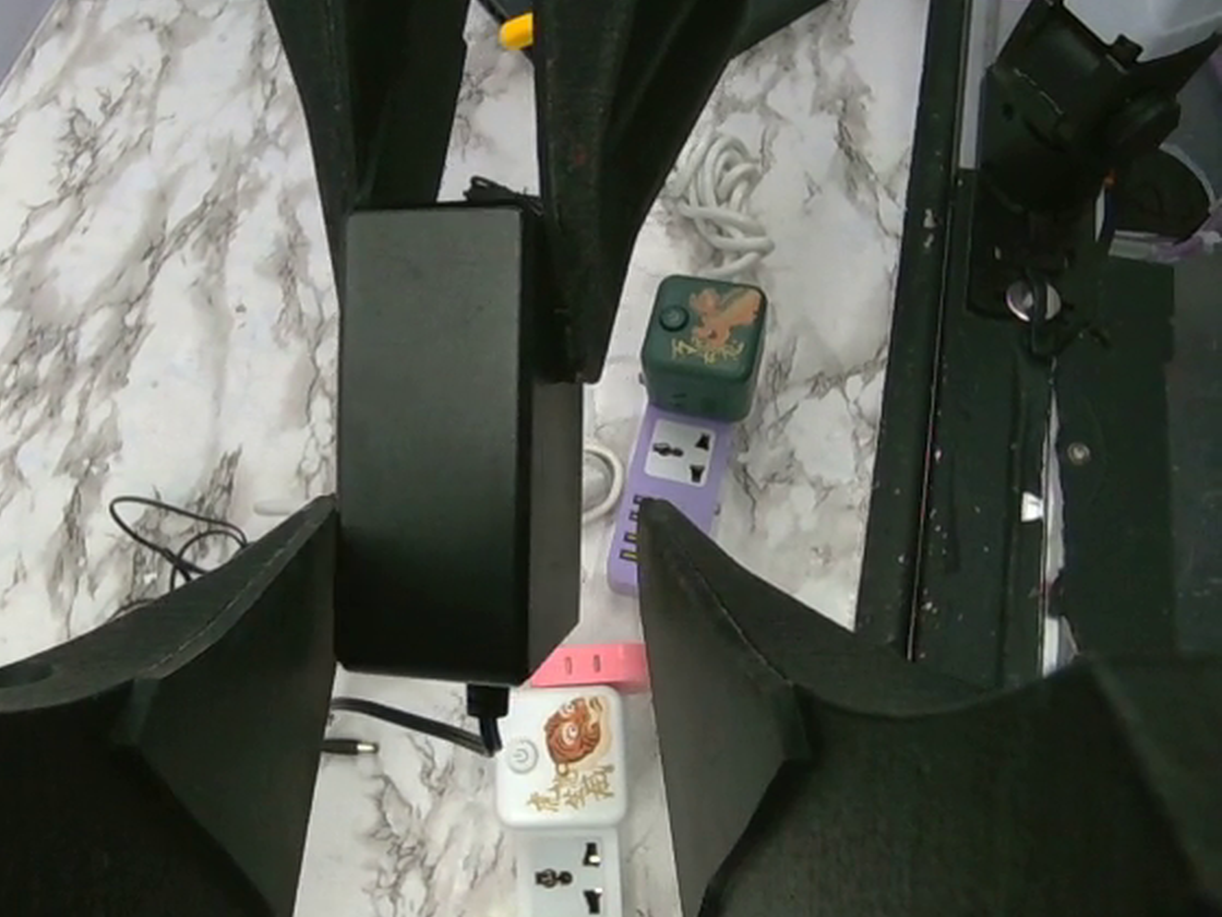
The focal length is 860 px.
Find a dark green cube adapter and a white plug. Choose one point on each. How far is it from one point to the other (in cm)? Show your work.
Dark green cube adapter: at (705, 335), depth ≈ 43.4 cm
White plug: at (570, 867), depth ≈ 39.9 cm
Offset in the image plane ≈ 26.2 cm
Depth offset = 43.4 - 39.9 = 3.5 cm
Distance = √(offset in the image plane² + depth offset²) = √(26.2² + 3.5²) = 26.4 cm
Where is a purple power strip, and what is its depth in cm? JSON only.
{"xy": [681, 453], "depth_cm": 47.5}
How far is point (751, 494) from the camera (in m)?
0.492
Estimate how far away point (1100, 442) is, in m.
0.479
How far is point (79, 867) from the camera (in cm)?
6.3
